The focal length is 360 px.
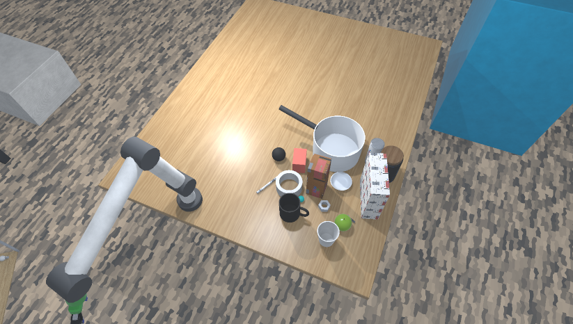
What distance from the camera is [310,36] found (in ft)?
6.205

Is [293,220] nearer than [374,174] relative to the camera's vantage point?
No

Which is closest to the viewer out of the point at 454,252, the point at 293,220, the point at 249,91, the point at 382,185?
the point at 382,185

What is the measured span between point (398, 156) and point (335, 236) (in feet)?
1.210

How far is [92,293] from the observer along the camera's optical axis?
1.864 meters

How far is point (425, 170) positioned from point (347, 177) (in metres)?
1.042

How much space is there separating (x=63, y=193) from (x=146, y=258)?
72.6cm

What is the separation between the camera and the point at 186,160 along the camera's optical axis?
147.7 cm

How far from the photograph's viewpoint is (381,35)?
1.889 metres

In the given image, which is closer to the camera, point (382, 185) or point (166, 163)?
point (166, 163)

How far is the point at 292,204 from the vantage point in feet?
4.449

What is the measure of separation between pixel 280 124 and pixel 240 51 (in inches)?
20.65

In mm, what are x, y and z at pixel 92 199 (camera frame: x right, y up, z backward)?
(-1174, -230, -2161)

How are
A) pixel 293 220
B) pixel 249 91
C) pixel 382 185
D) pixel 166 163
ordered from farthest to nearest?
pixel 249 91 > pixel 293 220 > pixel 382 185 > pixel 166 163

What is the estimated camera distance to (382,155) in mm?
1242

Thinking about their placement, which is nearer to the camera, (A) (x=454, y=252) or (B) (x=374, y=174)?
(B) (x=374, y=174)

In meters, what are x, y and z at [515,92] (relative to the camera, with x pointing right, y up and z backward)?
(1.244, 0.380, -1.951)

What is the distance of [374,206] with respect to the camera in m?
1.238

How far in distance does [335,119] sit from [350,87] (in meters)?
0.302

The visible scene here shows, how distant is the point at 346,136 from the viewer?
1.527 m

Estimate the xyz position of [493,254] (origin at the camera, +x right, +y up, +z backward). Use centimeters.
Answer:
(112.9, -50.2, -195.1)

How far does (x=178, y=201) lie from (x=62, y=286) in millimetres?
512

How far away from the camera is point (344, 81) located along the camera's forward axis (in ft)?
5.614
